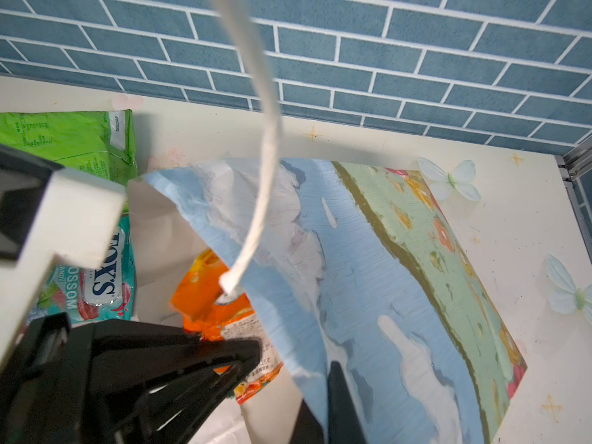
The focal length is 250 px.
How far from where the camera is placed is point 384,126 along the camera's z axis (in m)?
0.47

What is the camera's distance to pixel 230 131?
0.46 m

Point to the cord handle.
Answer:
(266, 154)

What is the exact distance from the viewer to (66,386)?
0.327ft

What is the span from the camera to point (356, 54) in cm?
37.8

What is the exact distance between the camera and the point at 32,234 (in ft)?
0.28

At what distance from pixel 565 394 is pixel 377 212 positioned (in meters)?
0.36

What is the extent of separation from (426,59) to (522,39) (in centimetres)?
12.1

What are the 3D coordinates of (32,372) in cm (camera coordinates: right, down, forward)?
(-10.0, 5.4, 10.6)

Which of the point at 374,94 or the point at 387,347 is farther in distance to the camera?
the point at 374,94

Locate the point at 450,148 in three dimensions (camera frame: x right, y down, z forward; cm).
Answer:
(28.8, -12.8, 43.8)

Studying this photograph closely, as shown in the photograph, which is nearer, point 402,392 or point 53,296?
point 402,392

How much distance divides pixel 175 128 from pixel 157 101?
7.4 centimetres

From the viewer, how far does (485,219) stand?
1.235 feet

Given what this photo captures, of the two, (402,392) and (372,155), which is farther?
(372,155)

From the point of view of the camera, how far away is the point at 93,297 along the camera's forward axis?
294 millimetres

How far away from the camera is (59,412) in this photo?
0.301 feet

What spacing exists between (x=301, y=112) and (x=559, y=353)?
0.53m
